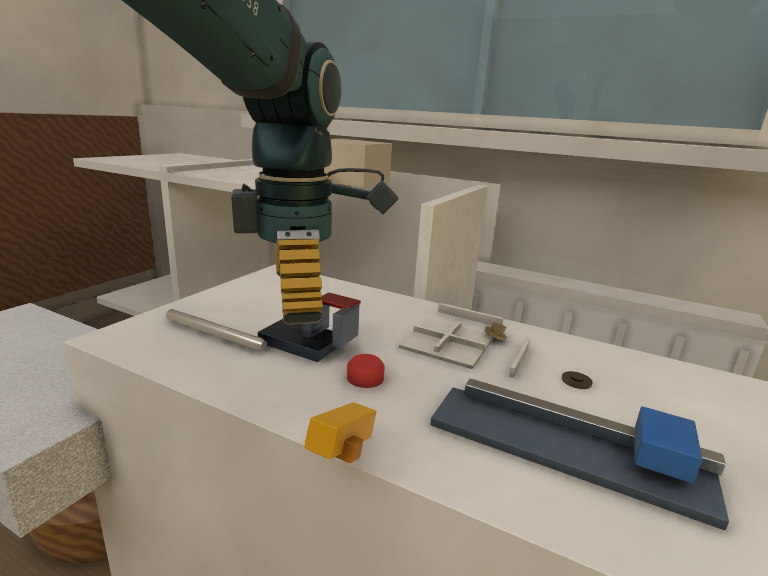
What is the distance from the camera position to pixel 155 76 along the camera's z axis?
2802 mm

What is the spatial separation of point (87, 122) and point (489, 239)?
2001mm

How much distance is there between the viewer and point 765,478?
575 millimetres

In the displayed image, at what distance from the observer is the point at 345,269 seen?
2.232 m

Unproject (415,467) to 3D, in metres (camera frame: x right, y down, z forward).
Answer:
(0.038, 0.216, 0.557)

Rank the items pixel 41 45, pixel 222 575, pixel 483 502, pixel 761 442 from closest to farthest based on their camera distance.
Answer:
pixel 483 502 < pixel 761 442 < pixel 222 575 < pixel 41 45

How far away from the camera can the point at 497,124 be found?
188.6 centimetres

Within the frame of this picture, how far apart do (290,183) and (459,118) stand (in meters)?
1.715

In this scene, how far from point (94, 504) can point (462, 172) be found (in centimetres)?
181.4

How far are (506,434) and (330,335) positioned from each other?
0.353 meters

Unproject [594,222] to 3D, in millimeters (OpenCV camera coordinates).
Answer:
(869, -271, 1916)

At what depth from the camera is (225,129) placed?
256.8 cm

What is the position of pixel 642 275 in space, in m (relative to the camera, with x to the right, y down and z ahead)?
(1.053, -0.051, 1.890)

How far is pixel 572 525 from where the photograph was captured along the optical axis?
1.606ft

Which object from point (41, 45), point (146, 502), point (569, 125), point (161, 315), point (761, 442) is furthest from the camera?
point (41, 45)

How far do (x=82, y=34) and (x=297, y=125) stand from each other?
287.2 cm

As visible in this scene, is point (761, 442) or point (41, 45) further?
point (41, 45)

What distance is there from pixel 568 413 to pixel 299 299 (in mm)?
419

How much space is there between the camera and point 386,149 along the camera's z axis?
1.663m

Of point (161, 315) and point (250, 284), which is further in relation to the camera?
point (250, 284)

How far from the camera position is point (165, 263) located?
10.288 ft

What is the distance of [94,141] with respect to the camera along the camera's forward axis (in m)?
2.303
